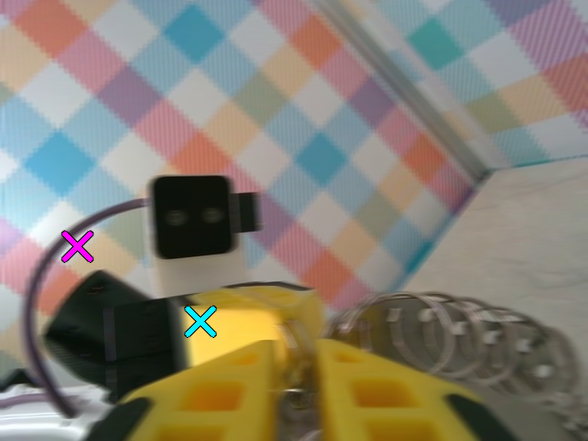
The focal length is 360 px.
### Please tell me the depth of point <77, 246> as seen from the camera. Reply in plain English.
The picture puts point <77, 246> at a depth of 65.6 centimeters.

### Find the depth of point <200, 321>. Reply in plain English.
The depth of point <200, 321> is 11.2 centimeters.

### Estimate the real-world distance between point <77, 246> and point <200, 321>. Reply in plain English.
From point <77, 246> to point <200, 321> it is 65.3 centimeters.

